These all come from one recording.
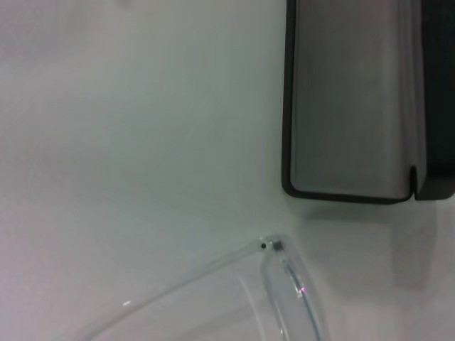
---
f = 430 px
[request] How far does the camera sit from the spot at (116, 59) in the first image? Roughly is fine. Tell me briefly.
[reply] About 0.24 meters.
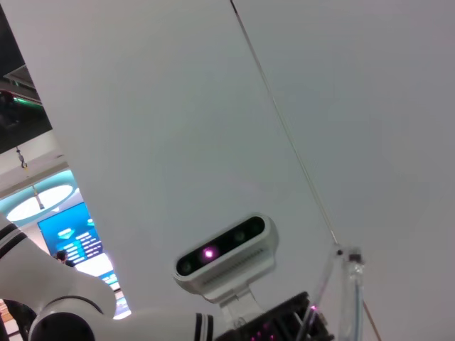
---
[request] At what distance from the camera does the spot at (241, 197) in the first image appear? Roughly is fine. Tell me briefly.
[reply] Maybe 0.24 meters.
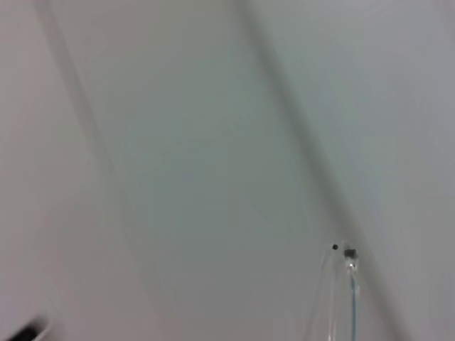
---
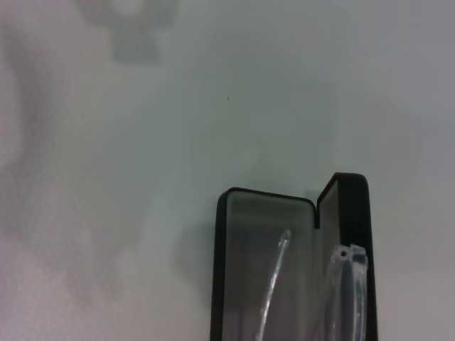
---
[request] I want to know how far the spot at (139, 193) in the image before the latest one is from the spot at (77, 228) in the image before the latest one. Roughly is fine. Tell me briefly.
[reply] It comes to 0.12 meters.
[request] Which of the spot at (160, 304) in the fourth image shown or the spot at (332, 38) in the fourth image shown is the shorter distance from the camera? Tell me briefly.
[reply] That would be the spot at (160, 304) in the fourth image shown.
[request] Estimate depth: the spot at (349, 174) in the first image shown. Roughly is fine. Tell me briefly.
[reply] Its depth is about 0.24 meters.
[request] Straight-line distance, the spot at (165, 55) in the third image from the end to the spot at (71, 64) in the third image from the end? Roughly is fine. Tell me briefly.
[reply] My estimate is 0.18 meters.
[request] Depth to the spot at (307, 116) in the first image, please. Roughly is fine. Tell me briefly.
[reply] About 0.25 meters from the camera.
